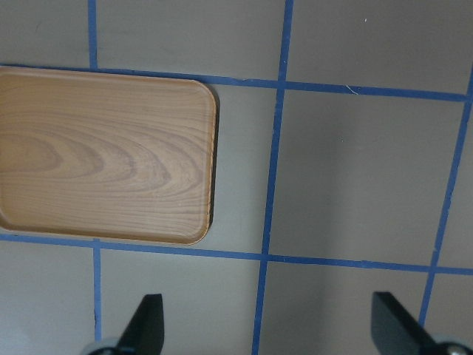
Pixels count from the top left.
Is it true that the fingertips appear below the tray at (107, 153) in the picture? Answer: Yes.
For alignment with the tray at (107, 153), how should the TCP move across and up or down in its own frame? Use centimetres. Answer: Left: 19.3cm, then up: 5.7cm.
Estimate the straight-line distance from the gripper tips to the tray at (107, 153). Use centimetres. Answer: About 37.2cm.
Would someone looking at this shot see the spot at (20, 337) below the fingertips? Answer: Yes.
